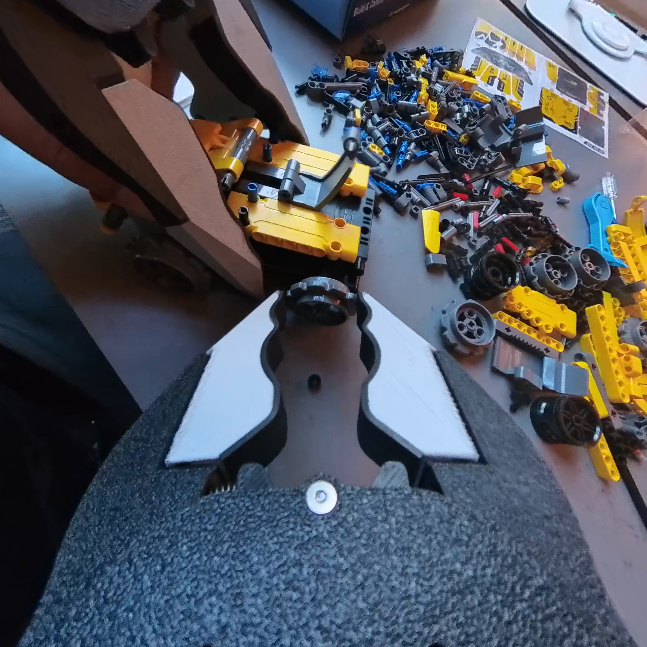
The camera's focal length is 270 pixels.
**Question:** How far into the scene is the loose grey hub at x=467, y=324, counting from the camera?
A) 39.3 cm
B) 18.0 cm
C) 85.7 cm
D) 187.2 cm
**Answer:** B)

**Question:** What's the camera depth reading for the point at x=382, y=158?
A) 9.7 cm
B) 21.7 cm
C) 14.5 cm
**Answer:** B)

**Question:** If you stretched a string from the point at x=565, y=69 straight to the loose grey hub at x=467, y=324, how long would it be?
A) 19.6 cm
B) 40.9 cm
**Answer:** B)

